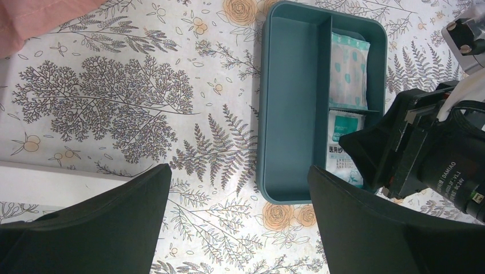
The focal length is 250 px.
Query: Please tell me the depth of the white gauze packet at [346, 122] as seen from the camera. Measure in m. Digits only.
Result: 0.303
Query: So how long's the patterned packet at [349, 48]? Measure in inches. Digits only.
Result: 3.5
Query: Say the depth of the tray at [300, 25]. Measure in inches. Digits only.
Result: 11.5
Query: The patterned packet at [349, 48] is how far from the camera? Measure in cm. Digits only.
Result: 30.4
